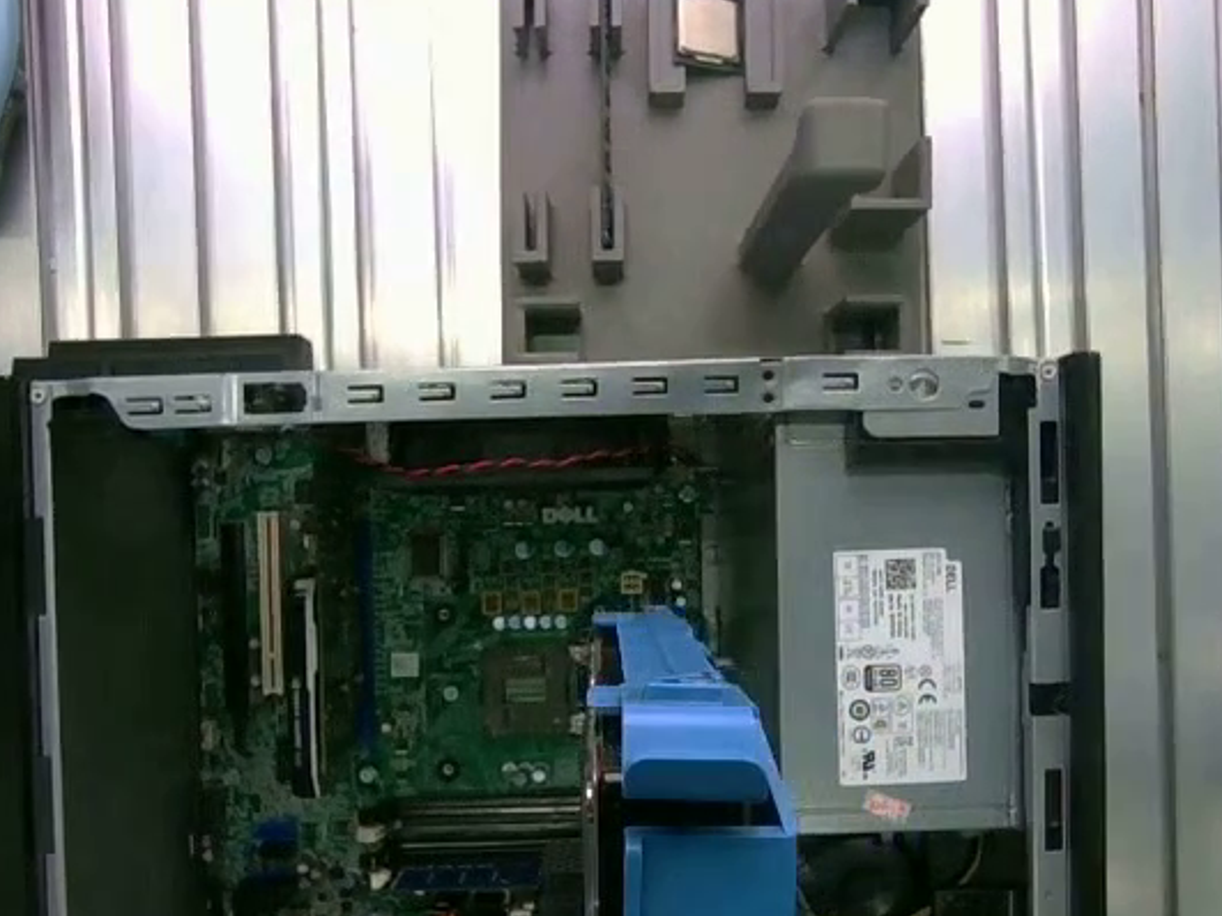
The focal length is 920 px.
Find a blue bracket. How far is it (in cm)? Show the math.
Pixel: (707, 880)
Edges: (623, 837), (795, 821)
Span in the image = sqrt((795 - 623)^2 + (837 - 821)^2) = 173 px
Real span ≈ 2.2 cm
Depth = focal length * real span / span in the image = 920 * 2.2 / 173 = 11.7 cm
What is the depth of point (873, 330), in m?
0.431
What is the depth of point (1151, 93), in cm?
46.2
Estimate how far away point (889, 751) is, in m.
0.301
